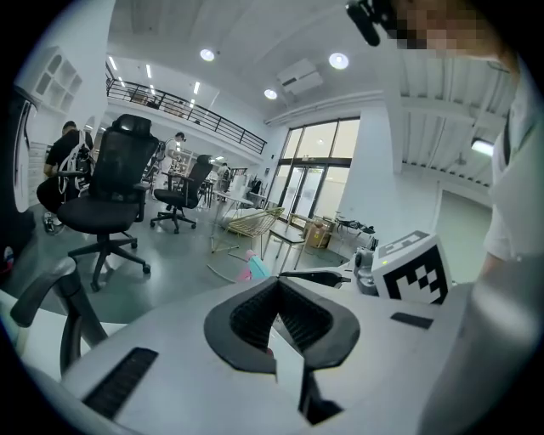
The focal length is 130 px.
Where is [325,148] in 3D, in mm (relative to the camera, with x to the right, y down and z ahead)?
(1685, -2244, 3780)

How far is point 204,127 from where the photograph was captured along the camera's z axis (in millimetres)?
3725

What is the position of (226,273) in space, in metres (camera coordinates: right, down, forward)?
(-0.423, 0.518, 1.052)

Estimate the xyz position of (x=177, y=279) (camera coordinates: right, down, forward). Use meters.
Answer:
(-0.722, 0.471, 0.769)

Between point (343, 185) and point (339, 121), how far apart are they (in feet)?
7.528

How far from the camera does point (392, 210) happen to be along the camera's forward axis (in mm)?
2161

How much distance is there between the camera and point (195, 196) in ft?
4.870

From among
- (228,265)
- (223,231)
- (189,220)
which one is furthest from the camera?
(223,231)

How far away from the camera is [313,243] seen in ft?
9.137

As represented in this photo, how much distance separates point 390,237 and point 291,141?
4796mm

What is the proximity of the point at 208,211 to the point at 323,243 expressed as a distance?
2787mm

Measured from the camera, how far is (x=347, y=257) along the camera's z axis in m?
2.569

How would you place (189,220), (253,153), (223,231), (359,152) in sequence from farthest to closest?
(253,153)
(359,152)
(223,231)
(189,220)

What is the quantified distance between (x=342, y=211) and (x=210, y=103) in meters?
6.371

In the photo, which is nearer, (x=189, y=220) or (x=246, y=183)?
(x=189, y=220)

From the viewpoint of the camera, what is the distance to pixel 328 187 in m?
3.628

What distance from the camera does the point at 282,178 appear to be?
4.886 meters

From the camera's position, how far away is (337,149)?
346.0 cm

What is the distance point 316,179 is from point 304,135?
203.8cm

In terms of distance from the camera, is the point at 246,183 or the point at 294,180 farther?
the point at 246,183

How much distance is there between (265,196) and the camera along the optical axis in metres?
5.189

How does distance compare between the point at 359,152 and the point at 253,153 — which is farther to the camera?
the point at 253,153

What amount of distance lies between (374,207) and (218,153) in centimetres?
586.0
